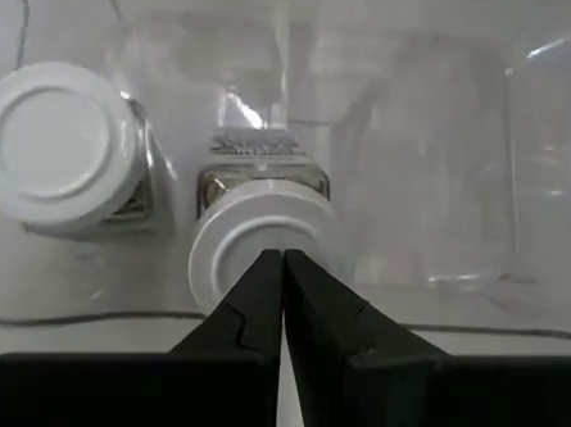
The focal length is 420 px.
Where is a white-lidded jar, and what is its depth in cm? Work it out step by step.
Position in the image: (54, 133)
Endpoints: (48, 63), (61, 235)
Size in pixels = sqrt((61 - 48)^2 + (235 - 63)^2) = 172 px
Physical size: about 4.6 cm
Distance = focal length * physical size / size in pixels = 420 * 4.6 / 172 = 11.2 cm
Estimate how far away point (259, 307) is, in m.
0.074
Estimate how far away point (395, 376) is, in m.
0.044
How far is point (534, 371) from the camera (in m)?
0.035
